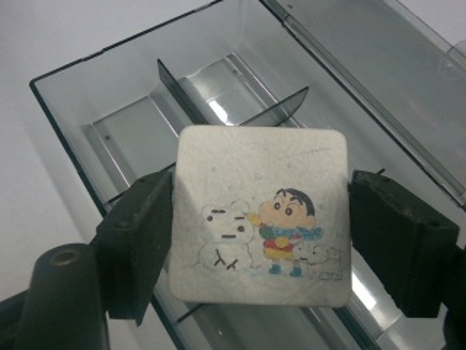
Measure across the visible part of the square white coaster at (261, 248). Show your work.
Real span: about 5.4 cm
Opposite edges: (258, 304), (264, 127)
Apparent span = sqrt((264 - 258)^2 + (304 - 127)^2) = 177 px
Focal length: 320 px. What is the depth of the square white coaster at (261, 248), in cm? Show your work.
Distance = focal length * real span / apparent span = 320 * 5.4 / 177 = 9.8 cm
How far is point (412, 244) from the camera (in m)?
0.069
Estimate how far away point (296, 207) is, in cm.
9.5
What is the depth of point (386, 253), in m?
0.078
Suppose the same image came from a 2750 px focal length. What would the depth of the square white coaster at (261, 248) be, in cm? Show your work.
Distance = focal length * real span / apparent span = 2750 * 5.4 / 177 = 83.9 cm
